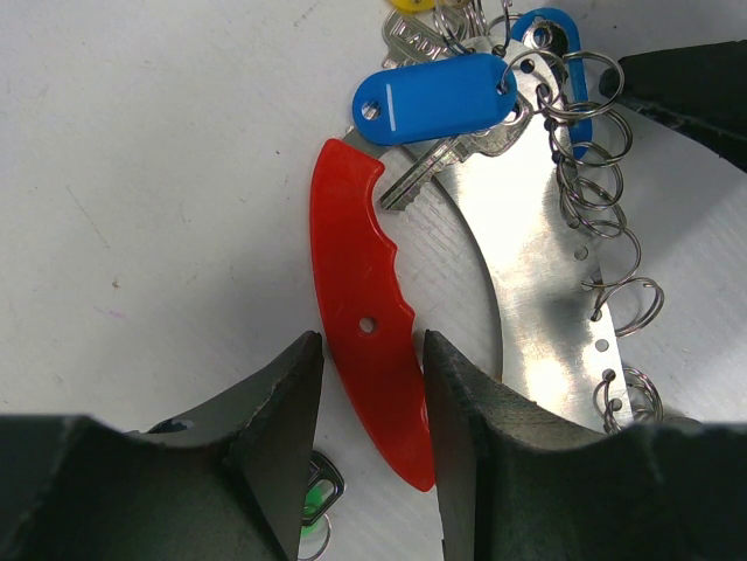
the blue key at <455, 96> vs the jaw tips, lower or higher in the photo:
higher
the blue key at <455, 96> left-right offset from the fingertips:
2.3 centimetres right
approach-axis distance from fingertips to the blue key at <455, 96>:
4.7 centimetres
